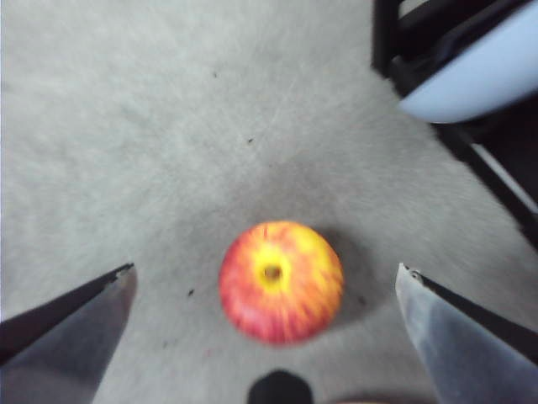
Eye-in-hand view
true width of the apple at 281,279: 6.8 cm
